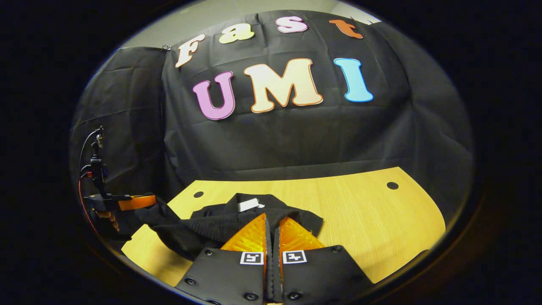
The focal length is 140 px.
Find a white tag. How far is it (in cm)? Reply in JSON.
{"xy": [247, 204], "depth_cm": 45.0}
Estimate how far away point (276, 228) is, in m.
0.112
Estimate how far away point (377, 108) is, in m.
0.513
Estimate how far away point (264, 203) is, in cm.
45.0
